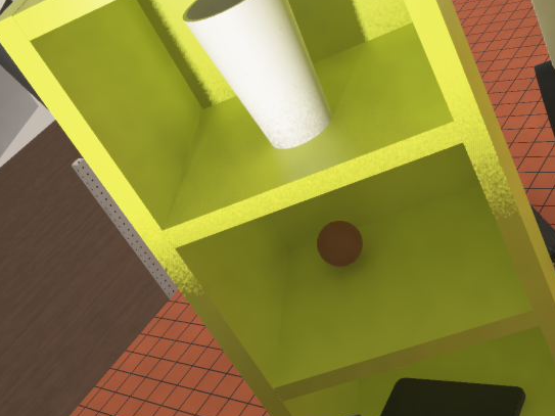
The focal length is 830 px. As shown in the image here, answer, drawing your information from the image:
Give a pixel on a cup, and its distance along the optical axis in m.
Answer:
(262,55), 0.560 m

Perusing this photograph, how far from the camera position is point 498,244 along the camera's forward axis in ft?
2.26

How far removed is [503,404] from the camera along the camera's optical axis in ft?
2.52

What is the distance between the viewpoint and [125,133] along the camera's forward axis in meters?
0.60

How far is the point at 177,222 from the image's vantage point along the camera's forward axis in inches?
23.51

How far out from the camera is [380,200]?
790 millimetres

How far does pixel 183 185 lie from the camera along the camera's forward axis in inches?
25.27

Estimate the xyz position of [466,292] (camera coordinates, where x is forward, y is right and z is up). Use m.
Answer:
(0.661, 0.153, -0.069)

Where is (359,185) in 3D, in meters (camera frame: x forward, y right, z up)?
(0.782, 0.078, 0.021)

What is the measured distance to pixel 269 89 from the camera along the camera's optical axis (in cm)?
57.5

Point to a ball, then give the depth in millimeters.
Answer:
(339, 243), 741 millimeters

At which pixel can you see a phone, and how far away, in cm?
[453,412], 79.0 cm

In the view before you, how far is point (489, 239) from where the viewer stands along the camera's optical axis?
70.0cm
